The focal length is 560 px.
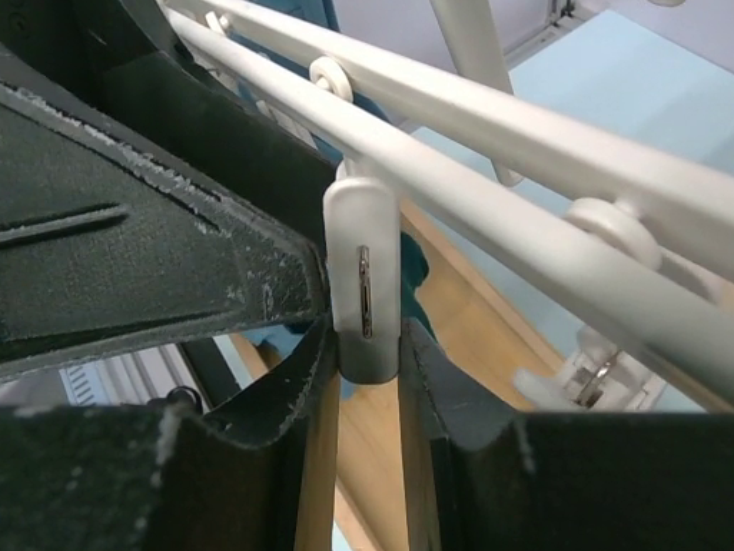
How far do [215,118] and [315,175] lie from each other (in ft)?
0.114

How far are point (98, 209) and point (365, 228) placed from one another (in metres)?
0.055

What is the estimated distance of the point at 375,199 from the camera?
119mm

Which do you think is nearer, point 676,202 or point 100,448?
point 100,448

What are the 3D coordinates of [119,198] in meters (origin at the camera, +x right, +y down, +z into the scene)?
(-0.047, -0.015, 0.103)

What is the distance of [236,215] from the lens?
0.332 feet

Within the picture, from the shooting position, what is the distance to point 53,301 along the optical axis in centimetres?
11.0

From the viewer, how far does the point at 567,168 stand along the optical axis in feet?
0.318

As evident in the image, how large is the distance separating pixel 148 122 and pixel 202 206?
7.8 centimetres

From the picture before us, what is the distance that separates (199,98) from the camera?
0.513 ft

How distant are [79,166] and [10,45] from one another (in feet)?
0.228

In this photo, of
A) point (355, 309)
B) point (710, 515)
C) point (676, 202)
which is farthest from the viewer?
point (355, 309)

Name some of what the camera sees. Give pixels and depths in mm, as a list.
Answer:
- small white plastic clip peg [365, 268]: 125 mm

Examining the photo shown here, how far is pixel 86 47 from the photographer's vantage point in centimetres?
16.1

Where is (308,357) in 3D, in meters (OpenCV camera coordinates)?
(-0.012, 0.017, 0.119)

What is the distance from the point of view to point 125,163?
0.330ft

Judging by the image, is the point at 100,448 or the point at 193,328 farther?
the point at 193,328

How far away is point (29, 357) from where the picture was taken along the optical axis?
111mm
